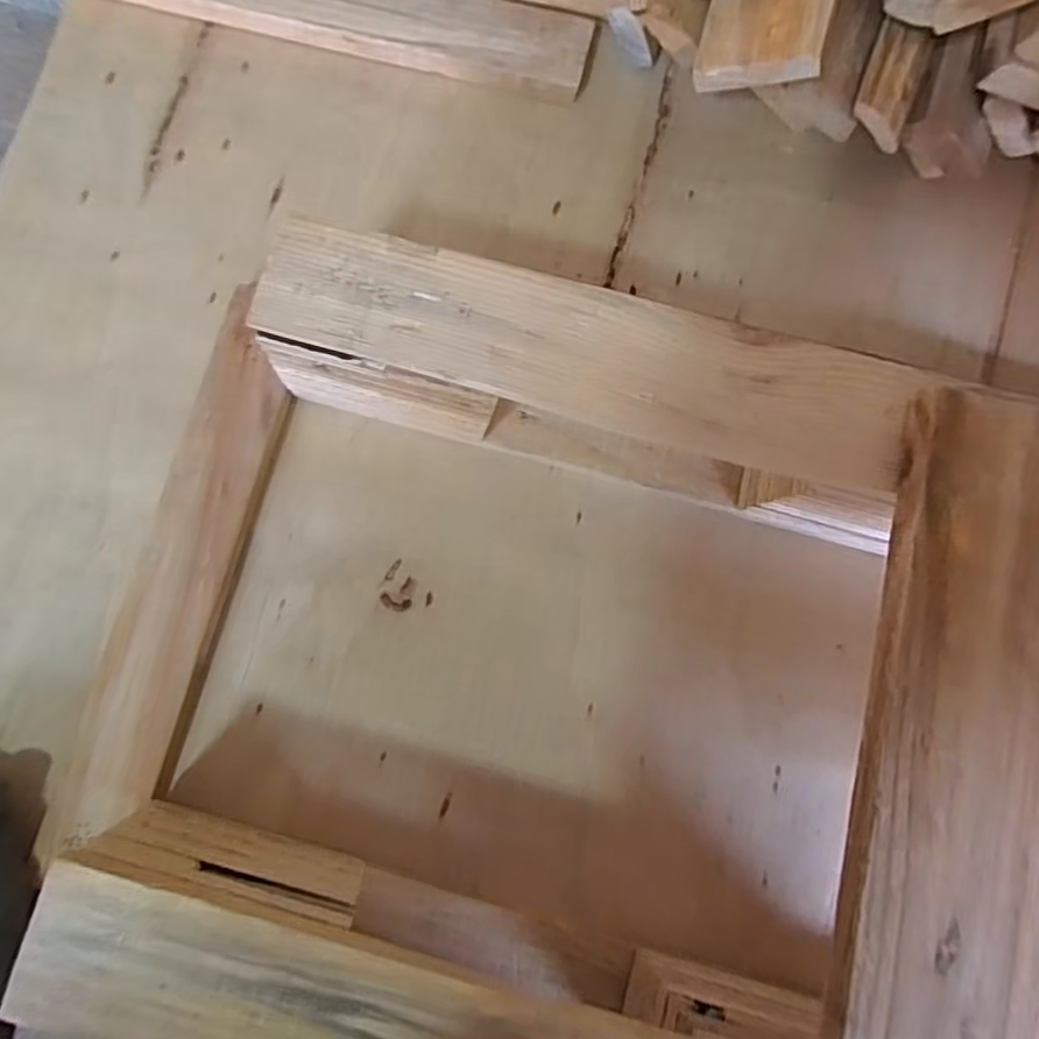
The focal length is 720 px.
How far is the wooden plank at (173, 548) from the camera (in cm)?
40.1
